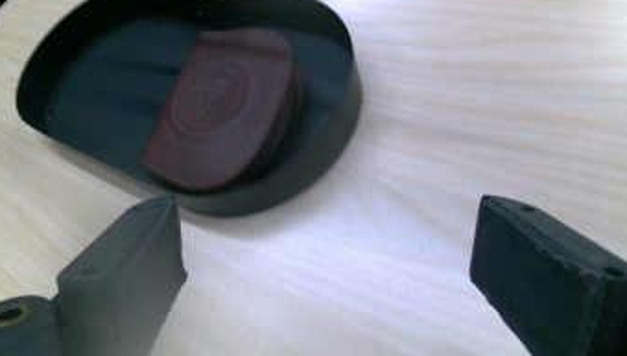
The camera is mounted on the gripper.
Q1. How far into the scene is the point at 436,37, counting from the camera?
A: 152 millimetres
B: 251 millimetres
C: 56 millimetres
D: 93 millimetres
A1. B

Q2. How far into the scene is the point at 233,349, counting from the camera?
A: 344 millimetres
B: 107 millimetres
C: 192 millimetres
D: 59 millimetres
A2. C

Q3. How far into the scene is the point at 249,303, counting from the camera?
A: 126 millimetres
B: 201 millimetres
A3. B

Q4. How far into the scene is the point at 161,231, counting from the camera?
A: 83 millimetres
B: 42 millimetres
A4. A

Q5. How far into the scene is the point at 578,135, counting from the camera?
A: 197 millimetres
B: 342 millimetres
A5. A

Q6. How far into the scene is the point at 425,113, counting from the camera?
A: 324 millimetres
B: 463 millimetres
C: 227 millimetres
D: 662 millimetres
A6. C

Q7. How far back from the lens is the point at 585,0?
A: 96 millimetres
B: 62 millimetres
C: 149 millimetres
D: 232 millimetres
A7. D

